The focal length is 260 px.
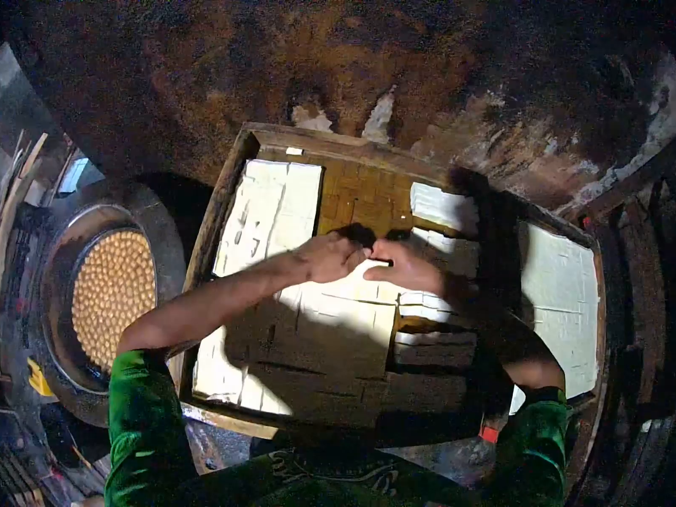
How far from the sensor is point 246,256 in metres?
0.45

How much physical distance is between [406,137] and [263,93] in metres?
0.51

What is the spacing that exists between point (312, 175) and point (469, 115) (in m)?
0.57

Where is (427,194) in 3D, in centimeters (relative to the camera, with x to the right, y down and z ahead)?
(19.4, -12.7, 53.1)

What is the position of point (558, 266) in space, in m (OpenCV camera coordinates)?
(0.668, 0.035, 0.574)

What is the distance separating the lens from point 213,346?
39.7 cm

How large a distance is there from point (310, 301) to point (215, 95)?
0.82 meters

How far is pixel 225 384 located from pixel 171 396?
0.582 feet

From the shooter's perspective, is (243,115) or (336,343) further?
(243,115)

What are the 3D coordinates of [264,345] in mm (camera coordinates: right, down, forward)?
(-124, 157, 412)

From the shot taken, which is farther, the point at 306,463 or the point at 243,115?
the point at 243,115

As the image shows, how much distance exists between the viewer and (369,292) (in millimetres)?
464

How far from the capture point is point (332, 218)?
20.05 inches

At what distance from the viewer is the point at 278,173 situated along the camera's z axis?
1.687 feet

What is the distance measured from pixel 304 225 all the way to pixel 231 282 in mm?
206

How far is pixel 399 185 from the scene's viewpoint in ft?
1.86

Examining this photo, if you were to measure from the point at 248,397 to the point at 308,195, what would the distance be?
395 mm

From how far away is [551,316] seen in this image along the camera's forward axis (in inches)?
20.81

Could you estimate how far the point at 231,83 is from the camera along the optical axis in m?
0.69

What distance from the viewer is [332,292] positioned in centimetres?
45.4
